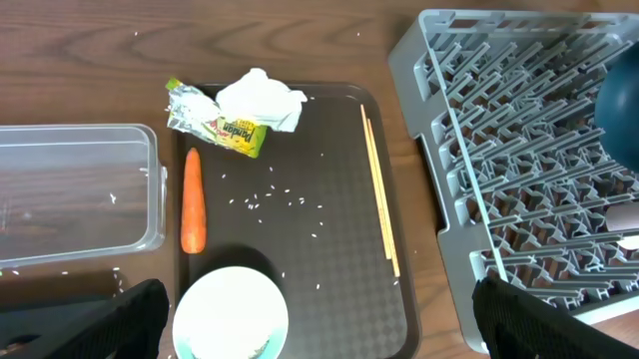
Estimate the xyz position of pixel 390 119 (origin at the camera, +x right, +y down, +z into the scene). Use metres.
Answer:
(0.112, -0.099, 0.527)

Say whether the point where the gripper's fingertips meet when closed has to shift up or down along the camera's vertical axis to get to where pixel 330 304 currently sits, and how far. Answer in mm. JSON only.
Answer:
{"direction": "down", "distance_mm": 128}

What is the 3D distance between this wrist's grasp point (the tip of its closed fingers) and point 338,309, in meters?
0.351

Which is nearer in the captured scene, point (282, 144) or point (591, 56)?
point (282, 144)

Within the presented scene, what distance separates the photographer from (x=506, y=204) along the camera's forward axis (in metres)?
0.518

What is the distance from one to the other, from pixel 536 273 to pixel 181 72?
0.606 m

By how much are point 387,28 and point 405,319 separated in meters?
0.485

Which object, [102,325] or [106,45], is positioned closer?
[102,325]

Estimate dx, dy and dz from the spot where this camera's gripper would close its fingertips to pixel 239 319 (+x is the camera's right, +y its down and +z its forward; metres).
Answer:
(-0.096, 0.130, 0.283)

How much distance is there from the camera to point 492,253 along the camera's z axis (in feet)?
1.276

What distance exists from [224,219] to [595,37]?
2.459 feet

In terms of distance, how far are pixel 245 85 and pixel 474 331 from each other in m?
0.457

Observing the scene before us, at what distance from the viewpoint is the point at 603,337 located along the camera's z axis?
6.0 cm

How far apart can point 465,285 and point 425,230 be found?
9.1 cm

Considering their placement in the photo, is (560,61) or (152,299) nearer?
(152,299)

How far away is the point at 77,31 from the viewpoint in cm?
45.2

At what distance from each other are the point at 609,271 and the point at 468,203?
28.9 cm

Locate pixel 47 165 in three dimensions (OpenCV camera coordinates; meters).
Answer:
(-0.331, -0.018, 0.386)

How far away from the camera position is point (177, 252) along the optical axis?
0.396 metres

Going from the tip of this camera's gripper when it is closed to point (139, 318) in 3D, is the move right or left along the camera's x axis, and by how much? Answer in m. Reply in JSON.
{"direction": "left", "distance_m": 0.045}

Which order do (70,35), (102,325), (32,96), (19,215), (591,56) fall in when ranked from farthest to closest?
(591,56) → (70,35) → (32,96) → (19,215) → (102,325)

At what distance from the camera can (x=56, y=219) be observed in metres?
0.377

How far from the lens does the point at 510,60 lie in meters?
0.596

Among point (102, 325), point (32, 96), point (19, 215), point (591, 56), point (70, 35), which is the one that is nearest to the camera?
point (102, 325)

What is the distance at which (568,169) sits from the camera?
558 millimetres

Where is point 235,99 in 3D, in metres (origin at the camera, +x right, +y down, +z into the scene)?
(-0.119, -0.111, 0.445)

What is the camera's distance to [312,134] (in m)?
0.483
